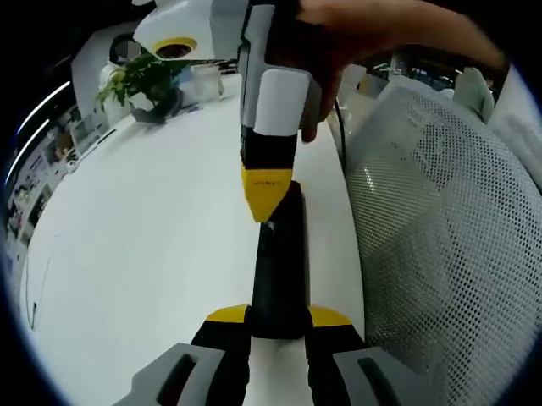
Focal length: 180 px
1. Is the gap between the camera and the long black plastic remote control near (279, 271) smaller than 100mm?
No
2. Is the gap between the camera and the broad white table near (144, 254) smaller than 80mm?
No
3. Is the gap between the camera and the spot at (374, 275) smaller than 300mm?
Yes
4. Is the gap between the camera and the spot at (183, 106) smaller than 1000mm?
Yes
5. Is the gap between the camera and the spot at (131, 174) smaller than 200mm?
No
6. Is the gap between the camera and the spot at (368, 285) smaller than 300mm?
Yes
